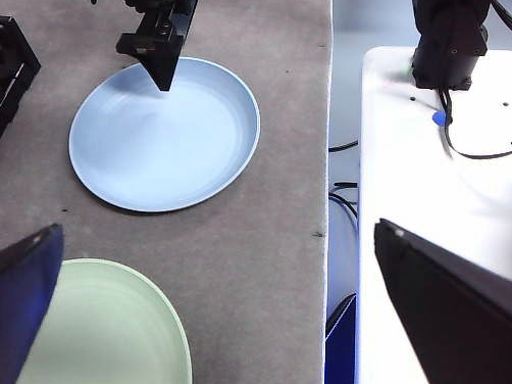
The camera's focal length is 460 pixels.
how much do we shift the wrist sideways to center the fingers on the blue plate at <163, 136>
Tell me briefly.
Answer: For the blue plate at <163, 136>: 62 millimeters left.
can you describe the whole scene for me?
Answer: a pale blue plate and a pale green plate sit on a grey-brown surface, with a black robotic gripper reaching over the blue one. to the right, past a gap with some black cables, there's a white surface with another black device and a cable on it. dark, blurry gripper fingers show at the left and right edges.
Project the fingertip-to-blue plate at <163, 136> vector onto the approach axis: how long is it? Tell me briefly.
Answer: About 359 millimeters, forward only.
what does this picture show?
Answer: it's a view from a gripper camera of two pastel plates on a grey-brown surface, with black robotic parts around them and a white surface off to the right.
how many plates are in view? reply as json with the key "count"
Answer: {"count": 2}
